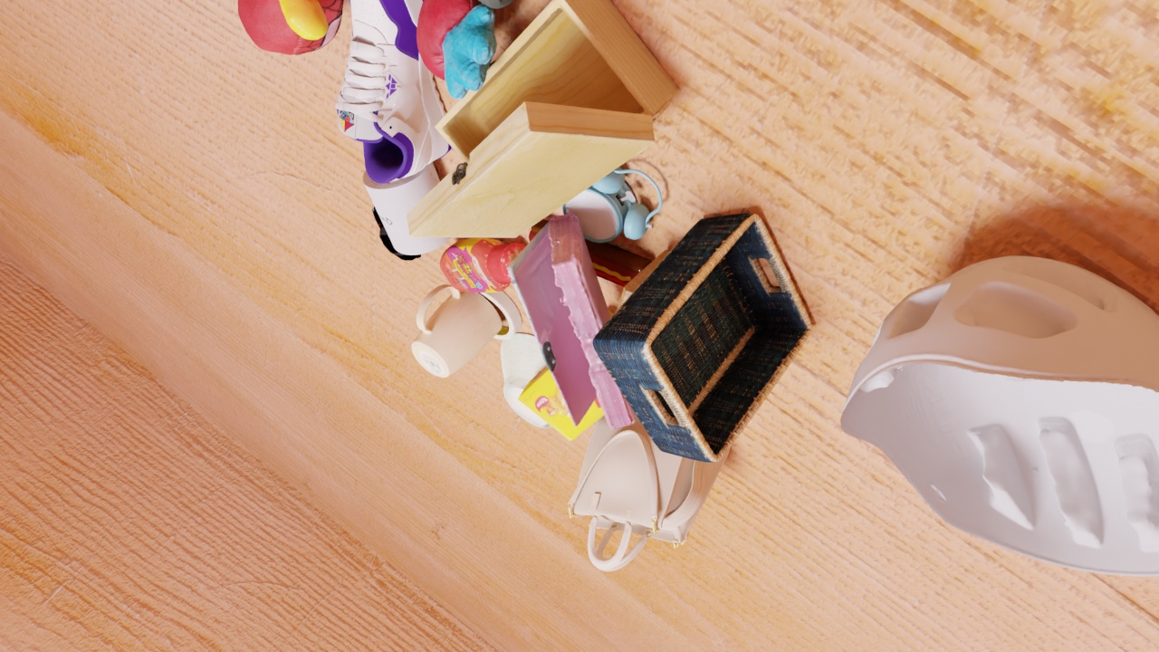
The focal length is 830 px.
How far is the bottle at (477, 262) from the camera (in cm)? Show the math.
Opposite edges: (440, 258), (516, 258)
Physical size ~ 9.4 cm
Size in the image = 516 - 440 = 76 px
Distance from the camera = focal length * physical size / size in the image = 830 * 9.4 / 76 = 102.7 cm
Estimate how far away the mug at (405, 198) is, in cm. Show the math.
Opposite edges: (406, 177), (419, 256)
Physical size ~ 9.7 cm
Size in the image = sqrt((419 - 406)**2 + (256 - 177)**2) = 80 px
Distance from the camera = focal length * physical size / size in the image = 830 * 9.7 / 80 = 100.6 cm
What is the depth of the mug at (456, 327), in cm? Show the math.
Opposite edges: (417, 327), (502, 327)
Physical size ~ 11.2 cm
Size in the image = 502 - 417 = 85 px
Distance from the camera = focal length * physical size / size in the image = 830 * 11.2 / 85 = 109.4 cm
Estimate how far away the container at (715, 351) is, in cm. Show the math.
Opposite edges: (778, 246), (637, 419)
Physical size ~ 20.2 cm
Size in the image = sqrt((778 - 637)**2 + (419 - 246)**2) = 223 px
Distance from the camera = focal length * physical size / size in the image = 830 * 20.2 / 223 = 75.2 cm
